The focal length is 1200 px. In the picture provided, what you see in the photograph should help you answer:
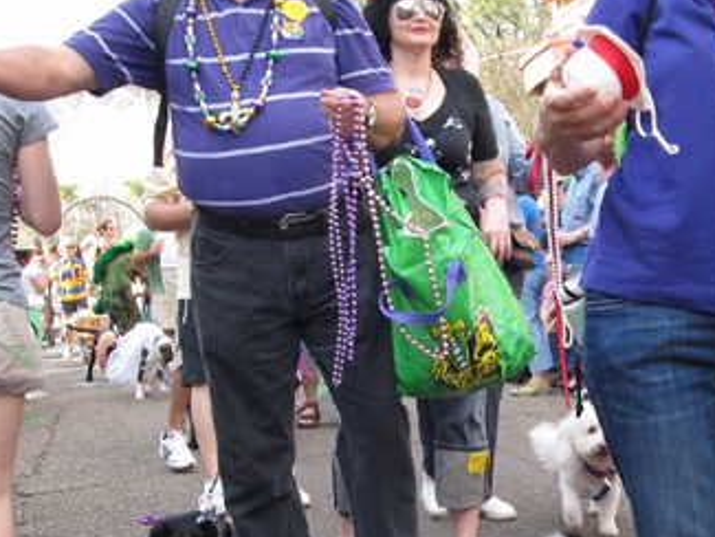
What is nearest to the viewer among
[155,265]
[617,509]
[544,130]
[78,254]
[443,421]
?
[544,130]

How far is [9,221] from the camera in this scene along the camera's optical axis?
3712 mm

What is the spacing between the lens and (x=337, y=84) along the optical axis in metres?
3.41

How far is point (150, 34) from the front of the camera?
3.39 metres

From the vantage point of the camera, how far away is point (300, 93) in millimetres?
3298

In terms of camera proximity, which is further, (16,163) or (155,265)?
(155,265)

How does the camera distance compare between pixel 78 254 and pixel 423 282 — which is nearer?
pixel 423 282

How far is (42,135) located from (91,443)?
516cm

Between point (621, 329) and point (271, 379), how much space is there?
1.49 metres

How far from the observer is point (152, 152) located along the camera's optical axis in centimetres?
373

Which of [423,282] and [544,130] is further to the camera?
[423,282]

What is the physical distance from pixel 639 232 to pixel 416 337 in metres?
1.30

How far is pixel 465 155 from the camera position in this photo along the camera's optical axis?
432 cm

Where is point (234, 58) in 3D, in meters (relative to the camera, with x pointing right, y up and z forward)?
(-0.33, 0.56, 3.31)

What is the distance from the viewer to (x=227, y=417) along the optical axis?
3478 millimetres

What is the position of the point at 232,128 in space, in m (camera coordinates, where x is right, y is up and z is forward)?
(-0.33, 0.37, 3.26)

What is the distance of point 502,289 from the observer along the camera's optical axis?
3.54m

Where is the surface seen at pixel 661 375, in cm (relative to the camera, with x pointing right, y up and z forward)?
(55, -19, 213)

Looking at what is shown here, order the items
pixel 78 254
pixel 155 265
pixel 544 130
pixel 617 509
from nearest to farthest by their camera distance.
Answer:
pixel 544 130, pixel 617 509, pixel 155 265, pixel 78 254

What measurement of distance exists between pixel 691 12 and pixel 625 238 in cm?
44

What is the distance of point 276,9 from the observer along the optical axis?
337 centimetres

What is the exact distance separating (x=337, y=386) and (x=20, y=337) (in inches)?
36.3

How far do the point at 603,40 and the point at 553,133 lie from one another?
0.19 m
